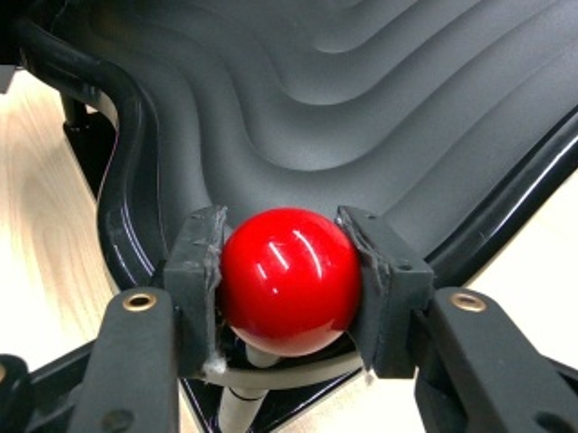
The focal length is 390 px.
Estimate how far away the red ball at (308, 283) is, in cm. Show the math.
Real span ≈ 2.8 cm
Edges: (223, 283), (360, 283)
Span in pixels = 360 - 223 = 137 px
Distance = focal length × real span / span in pixels = 390 × 2.8 / 137 = 8.0 cm
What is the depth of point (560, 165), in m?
0.125
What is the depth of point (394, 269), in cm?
7.0
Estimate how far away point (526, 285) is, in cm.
27.0
